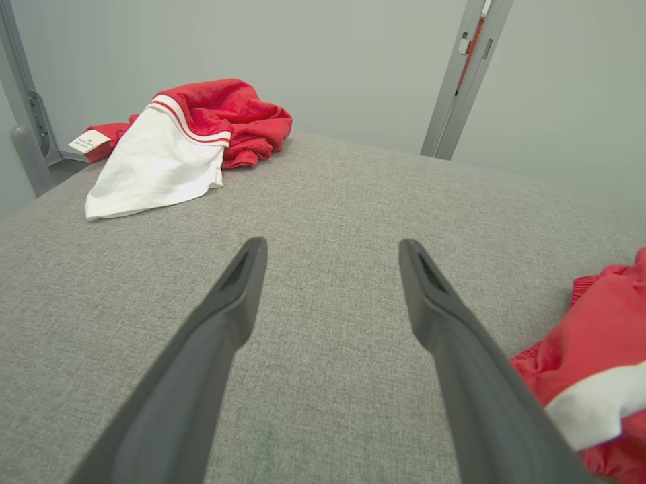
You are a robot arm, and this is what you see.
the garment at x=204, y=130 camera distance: 32.5 centimeters
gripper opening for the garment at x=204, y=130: 9.8 centimeters
